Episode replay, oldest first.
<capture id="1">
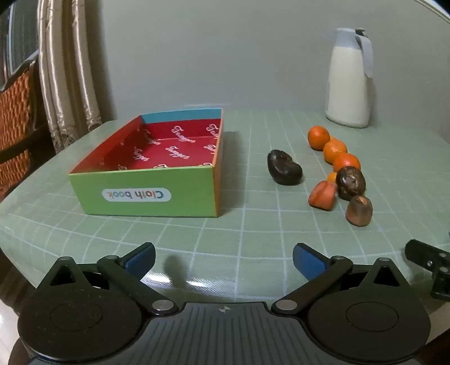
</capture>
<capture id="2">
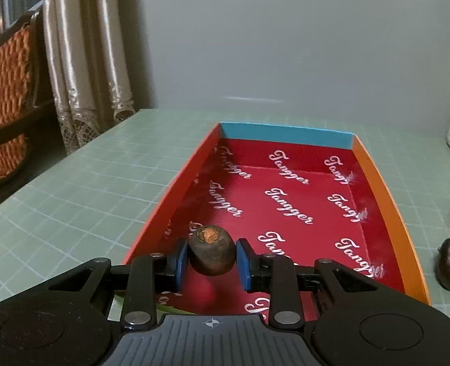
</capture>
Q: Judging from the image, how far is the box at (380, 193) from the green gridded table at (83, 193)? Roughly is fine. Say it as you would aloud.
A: thirty-three centimetres
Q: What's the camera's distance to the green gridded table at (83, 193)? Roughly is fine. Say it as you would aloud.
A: thirty centimetres
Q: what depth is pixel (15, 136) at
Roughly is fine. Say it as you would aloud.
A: fifty centimetres
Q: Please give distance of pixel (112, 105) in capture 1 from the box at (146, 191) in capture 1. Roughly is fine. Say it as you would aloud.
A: sixty-nine centimetres
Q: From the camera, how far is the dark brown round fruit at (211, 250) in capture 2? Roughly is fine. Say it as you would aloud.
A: thirteen centimetres
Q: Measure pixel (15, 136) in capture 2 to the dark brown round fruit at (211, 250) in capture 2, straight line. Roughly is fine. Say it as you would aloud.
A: sixty-eight centimetres
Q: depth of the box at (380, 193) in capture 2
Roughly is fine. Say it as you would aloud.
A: nineteen centimetres
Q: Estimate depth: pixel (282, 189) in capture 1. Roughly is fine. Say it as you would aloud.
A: twenty-six centimetres
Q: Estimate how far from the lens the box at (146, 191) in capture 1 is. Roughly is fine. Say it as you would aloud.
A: twenty centimetres
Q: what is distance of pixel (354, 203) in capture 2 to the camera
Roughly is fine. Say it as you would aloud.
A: twenty-six centimetres
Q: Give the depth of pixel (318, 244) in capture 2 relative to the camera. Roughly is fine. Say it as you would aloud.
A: twenty-one centimetres
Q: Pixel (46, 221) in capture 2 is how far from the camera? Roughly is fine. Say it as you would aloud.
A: twenty-five centimetres
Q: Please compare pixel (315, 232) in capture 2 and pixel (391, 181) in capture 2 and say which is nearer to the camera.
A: pixel (315, 232) in capture 2
